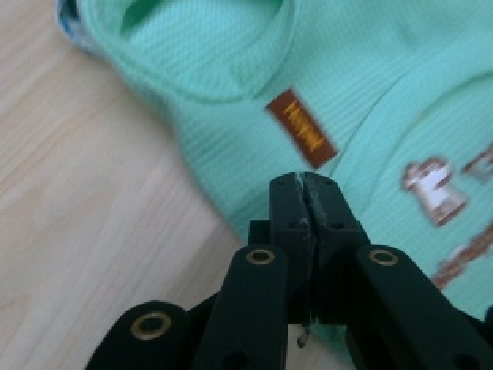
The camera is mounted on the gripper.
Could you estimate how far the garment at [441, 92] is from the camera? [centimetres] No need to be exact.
12 centimetres
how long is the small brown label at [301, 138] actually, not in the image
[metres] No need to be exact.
0.03 metres
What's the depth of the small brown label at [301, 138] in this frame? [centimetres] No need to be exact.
10 centimetres
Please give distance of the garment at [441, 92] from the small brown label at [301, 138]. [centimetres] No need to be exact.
5 centimetres
